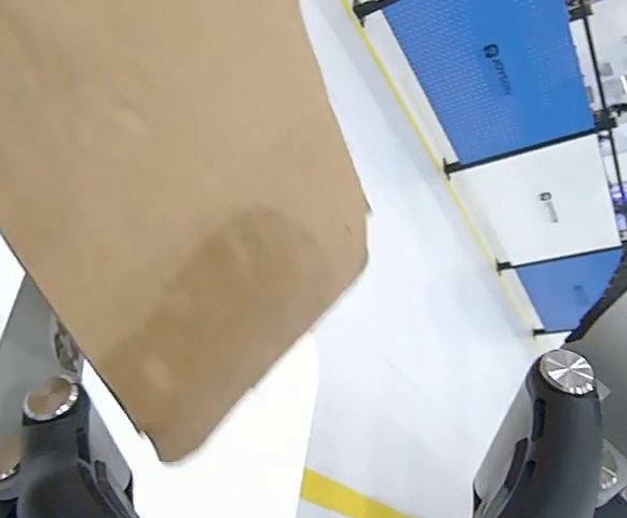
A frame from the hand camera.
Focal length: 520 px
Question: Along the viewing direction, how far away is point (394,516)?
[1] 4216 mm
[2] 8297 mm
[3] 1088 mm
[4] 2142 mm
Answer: 4

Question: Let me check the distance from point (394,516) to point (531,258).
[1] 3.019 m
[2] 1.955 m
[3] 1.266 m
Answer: 1

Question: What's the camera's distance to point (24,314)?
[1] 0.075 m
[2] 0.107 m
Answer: 2

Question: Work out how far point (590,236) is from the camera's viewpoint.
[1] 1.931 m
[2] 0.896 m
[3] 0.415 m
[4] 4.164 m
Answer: 4

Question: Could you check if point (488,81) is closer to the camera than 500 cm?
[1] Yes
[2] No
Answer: 1

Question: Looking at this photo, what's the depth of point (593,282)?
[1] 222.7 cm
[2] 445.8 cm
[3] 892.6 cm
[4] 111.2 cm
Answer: 2

